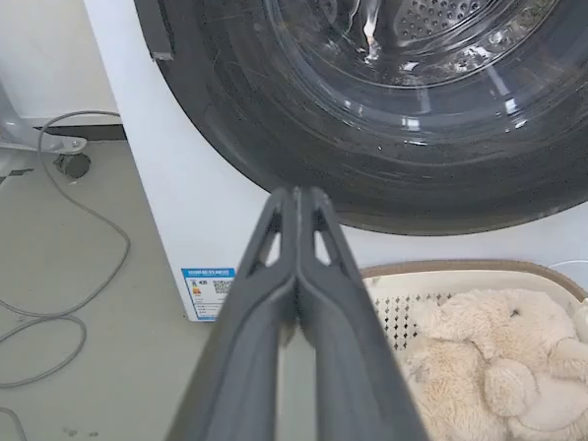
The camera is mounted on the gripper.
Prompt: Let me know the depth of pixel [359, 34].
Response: Around 44.6 centimeters.

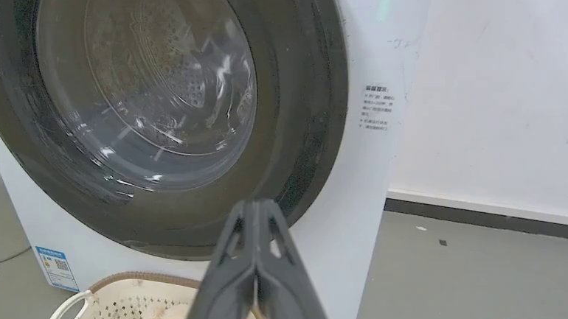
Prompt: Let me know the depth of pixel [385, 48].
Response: Around 36.2 centimeters.

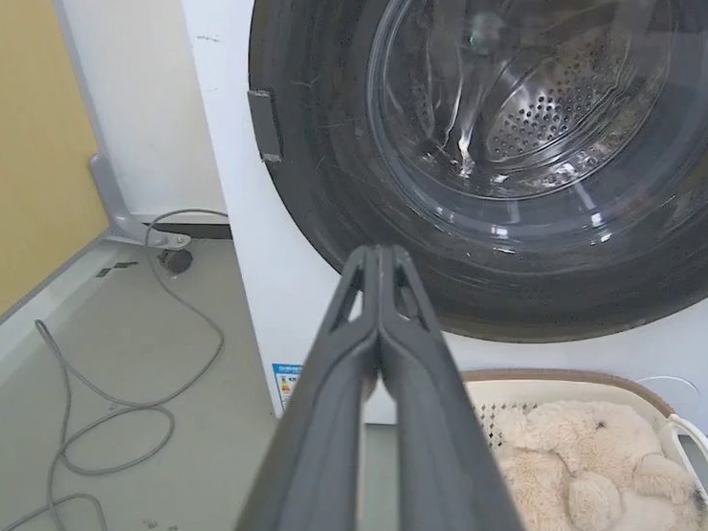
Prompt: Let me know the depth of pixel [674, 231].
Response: Around 41.2 centimeters.

